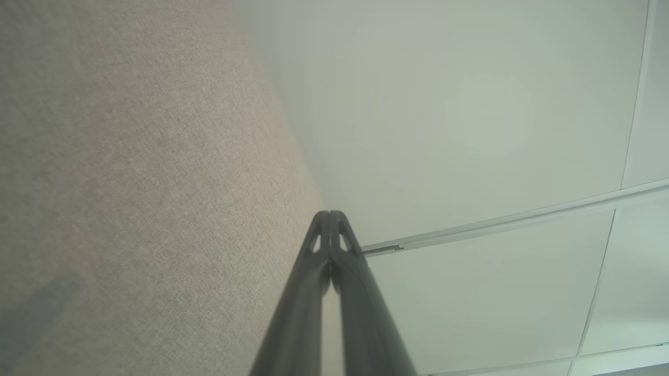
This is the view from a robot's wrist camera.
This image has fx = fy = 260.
Input: Farther one, the spot at pixel 611,169 or the spot at pixel 126,221?
Output: Probably the spot at pixel 611,169.
Input: Farther one, the spot at pixel 203,206 or the spot at pixel 262,47?
Output: Probably the spot at pixel 262,47.
Input: Farther one, the spot at pixel 574,153 or the spot at pixel 203,265?
Output: Probably the spot at pixel 574,153.
Input: For this image, determine the depth of the spot at pixel 407,165.
Output: Looks like 79.7 centimetres.
Input: Now find how far the spot at pixel 407,165 is from the spot at pixel 262,47.
Output: Looks like 52.8 centimetres.
